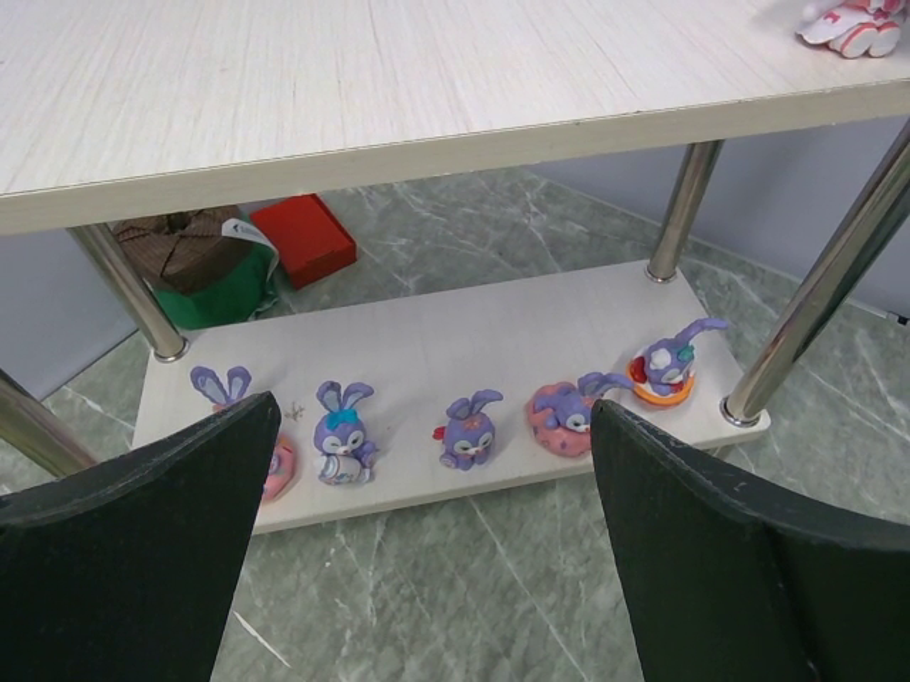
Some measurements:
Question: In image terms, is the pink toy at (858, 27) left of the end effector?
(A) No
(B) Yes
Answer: (A)

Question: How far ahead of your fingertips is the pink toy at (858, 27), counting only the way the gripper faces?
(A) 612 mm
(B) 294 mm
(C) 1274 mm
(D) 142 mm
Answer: (D)

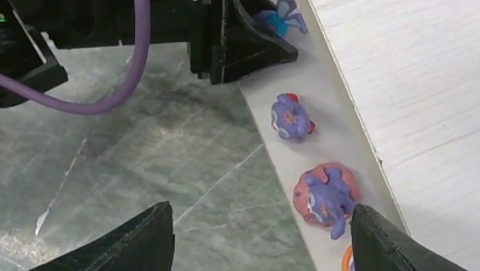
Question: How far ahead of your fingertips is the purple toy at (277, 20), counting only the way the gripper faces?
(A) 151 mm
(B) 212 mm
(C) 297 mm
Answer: (C)

